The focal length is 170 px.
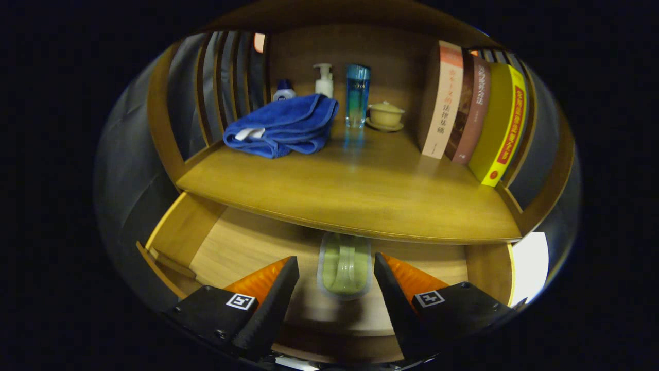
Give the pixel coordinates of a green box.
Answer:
(344, 265)

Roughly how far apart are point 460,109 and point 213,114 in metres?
0.479

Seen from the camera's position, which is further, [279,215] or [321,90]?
[321,90]

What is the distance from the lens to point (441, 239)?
13.4 centimetres

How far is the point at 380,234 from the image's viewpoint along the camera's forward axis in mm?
143

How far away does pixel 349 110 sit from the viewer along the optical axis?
14.07 inches

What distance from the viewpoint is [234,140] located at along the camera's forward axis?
0.252 m

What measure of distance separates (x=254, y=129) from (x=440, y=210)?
287mm

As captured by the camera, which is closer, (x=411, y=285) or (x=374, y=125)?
(x=411, y=285)

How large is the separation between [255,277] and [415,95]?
50.1 cm

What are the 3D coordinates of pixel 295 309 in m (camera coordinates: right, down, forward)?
(-0.053, 0.184, 0.172)

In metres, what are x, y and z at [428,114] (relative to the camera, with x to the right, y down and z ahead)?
(0.182, -0.171, 0.254)

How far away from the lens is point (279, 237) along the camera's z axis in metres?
0.263

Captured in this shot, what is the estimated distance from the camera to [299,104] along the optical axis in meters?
0.240

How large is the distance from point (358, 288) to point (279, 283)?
14.3cm

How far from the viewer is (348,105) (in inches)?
13.77

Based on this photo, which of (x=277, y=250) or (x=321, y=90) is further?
(x=321, y=90)

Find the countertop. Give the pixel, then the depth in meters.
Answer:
(360, 190), 0.189 meters

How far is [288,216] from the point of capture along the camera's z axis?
0.157 m
